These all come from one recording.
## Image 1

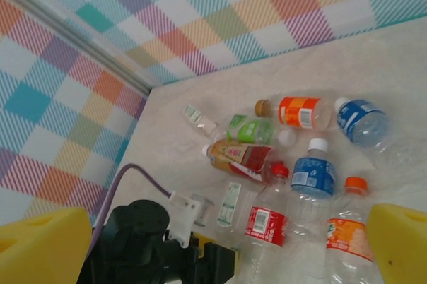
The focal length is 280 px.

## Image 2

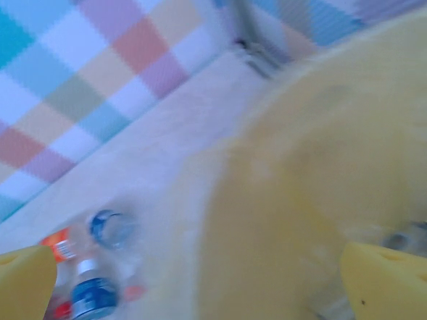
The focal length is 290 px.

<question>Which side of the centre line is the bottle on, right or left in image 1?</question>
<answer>Right</answer>
